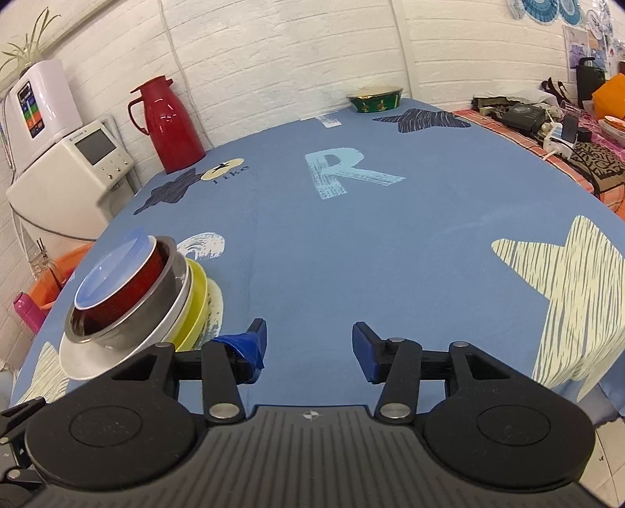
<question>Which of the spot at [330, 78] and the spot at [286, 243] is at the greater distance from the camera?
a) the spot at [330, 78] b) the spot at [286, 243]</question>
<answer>a</answer>
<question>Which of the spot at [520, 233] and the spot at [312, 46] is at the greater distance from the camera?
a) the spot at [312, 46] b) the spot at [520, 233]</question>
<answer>a</answer>
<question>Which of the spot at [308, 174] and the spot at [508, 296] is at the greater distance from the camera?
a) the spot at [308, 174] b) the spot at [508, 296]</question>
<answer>a</answer>
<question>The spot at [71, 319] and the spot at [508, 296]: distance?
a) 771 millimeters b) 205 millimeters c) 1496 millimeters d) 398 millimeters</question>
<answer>d</answer>
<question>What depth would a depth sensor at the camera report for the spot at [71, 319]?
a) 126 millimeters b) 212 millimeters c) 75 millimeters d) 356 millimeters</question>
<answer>b</answer>
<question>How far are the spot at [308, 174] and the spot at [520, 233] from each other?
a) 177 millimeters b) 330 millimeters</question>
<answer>b</answer>
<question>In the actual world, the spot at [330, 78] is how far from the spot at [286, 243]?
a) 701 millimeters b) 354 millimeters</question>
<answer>a</answer>
